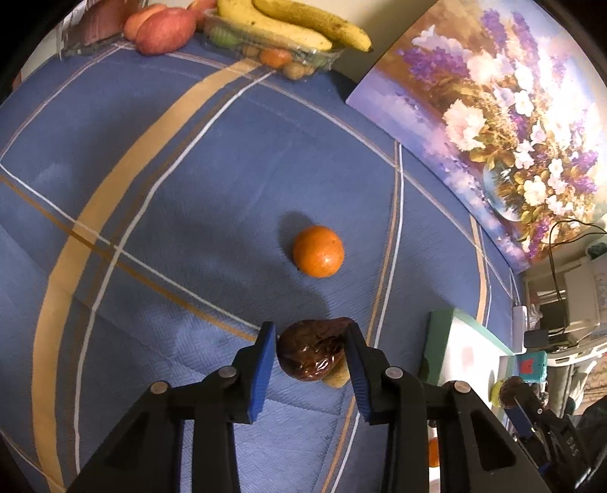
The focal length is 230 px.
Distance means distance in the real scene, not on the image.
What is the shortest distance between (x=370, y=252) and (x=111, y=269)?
19.7 cm

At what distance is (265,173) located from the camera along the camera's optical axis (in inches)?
6.65

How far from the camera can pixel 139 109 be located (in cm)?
12.9

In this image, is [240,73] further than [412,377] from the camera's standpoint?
Yes

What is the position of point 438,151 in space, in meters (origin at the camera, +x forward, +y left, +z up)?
(0.275, -0.196, 0.170)

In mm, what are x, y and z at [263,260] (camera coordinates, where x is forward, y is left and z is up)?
(153, 29, 4)

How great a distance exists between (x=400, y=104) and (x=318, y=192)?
0.647ft

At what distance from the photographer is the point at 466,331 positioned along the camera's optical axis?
0.238 metres

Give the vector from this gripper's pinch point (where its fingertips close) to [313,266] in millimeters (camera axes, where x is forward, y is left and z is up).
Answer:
(18, -5, 35)

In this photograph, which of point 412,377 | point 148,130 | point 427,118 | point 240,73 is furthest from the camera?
point 427,118

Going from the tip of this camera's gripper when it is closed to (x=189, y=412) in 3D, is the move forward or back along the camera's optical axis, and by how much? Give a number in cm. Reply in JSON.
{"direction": "back", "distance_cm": 7.2}

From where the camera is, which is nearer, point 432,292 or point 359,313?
point 359,313

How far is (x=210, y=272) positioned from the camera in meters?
0.135

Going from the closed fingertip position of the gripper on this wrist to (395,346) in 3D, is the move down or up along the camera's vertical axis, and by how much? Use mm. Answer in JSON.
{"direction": "down", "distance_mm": 36}

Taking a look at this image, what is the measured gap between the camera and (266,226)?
0.159 m

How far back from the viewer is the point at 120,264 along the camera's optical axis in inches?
4.28

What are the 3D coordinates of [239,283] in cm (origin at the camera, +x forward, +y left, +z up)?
(14.2, 4.3, -1.1)

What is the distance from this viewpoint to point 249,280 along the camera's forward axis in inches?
5.72

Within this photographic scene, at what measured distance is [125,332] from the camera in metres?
0.102

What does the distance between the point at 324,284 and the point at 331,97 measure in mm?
244

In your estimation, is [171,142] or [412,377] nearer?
[412,377]

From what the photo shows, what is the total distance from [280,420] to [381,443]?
105mm

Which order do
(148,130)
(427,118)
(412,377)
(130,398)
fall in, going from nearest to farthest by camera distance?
1. (412,377)
2. (130,398)
3. (148,130)
4. (427,118)

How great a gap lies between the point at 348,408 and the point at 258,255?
0.433ft

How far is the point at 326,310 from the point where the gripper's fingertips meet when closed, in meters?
0.038

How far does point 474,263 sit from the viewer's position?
293mm

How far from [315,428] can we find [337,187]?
197 millimetres
